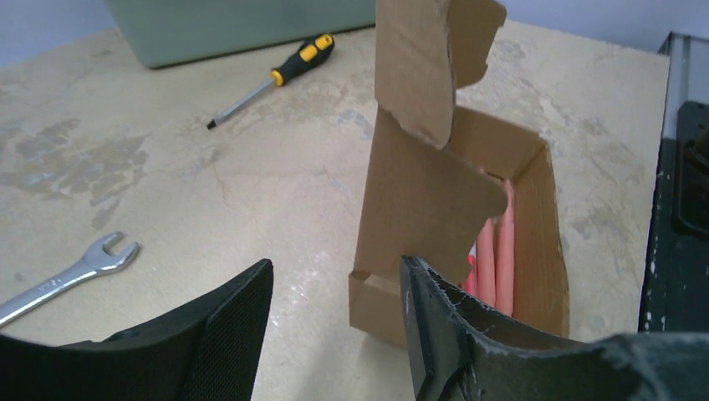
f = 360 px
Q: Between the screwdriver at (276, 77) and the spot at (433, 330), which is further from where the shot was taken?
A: screwdriver at (276, 77)
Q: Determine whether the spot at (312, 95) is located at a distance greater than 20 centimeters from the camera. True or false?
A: True.
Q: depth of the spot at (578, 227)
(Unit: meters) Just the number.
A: 0.281
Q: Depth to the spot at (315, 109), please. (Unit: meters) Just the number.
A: 0.385
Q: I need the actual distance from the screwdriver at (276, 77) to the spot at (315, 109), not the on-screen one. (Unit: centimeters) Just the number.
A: 6.5
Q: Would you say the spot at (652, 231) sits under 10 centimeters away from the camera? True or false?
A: False.
